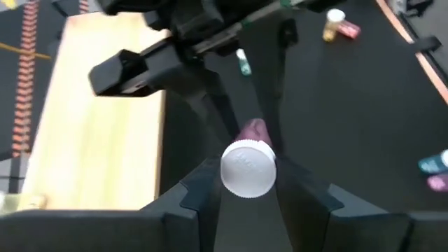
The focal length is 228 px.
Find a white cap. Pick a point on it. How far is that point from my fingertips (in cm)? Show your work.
Where the fingertips would meet: pixel (246, 168), depth ≈ 11.0 cm
White cap: pixel (248, 168), depth ≈ 10.2 cm
Forward = object depth - fingertip depth = 10.2 - 11.0 = -0.8 cm
Right of the fingertips ≈ 0.0 cm
Down from the fingertips ≈ -0.1 cm
Total distance = sqrt(forward^2 + right^2 + down^2) = sqrt((-0.8)^2 + 0.0^2 + (-0.1)^2) = 0.8 cm
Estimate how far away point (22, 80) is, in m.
1.716
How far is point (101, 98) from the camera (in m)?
0.343
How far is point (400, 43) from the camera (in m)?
0.453
